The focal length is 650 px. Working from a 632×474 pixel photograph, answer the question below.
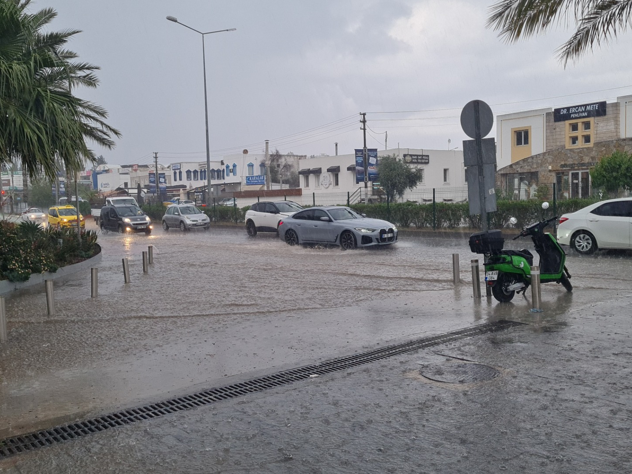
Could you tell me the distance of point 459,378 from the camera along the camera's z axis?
6131 millimetres

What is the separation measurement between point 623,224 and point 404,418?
12.7 meters

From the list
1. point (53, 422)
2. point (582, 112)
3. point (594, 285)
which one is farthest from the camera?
point (582, 112)

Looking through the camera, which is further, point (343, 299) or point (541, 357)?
point (343, 299)

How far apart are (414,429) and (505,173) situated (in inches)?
1664

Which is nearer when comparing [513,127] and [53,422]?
[53,422]

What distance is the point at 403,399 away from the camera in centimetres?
558

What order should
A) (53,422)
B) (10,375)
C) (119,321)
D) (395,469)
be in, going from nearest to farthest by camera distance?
(395,469)
(53,422)
(10,375)
(119,321)

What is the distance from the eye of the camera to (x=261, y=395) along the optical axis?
5.82m

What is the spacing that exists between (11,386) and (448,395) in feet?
13.7

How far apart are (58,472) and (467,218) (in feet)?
78.2

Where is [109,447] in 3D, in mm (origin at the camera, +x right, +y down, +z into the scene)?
(-1497, 1529, 4656)

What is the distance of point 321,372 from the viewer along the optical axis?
651 cm

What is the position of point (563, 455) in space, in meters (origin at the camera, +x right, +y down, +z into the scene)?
(1.65, 1.45, 4.37)

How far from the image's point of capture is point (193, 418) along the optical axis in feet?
17.2

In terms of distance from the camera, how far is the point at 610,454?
4374 millimetres

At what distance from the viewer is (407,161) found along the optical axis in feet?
187

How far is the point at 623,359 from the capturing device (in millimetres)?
6623

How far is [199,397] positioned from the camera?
5.82 meters

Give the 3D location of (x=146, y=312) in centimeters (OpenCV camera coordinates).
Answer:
(-270, 120, 1022)

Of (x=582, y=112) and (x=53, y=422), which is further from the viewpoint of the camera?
(x=582, y=112)

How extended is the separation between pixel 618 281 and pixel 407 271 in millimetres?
4252

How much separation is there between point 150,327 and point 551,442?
5.98 meters
